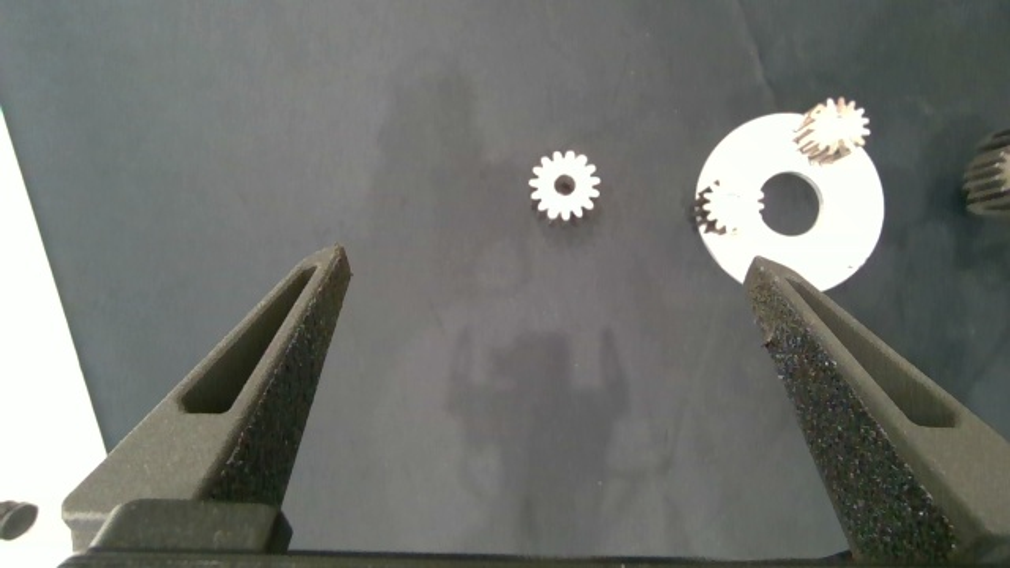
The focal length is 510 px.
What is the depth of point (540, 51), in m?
0.407
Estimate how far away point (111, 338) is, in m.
0.392
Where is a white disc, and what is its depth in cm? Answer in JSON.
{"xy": [755, 155], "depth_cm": 39.5}
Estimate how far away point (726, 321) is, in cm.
39.1
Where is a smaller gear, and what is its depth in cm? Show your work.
Location: (562, 183)
Opposite edges: (564, 153), (564, 220)
Size in pixels = 220 - 153 = 67 px
Real size: about 5.1 cm
Distance from the camera = focal length * real size / size in pixels = 510 * 5.1 / 67 = 38.8 cm
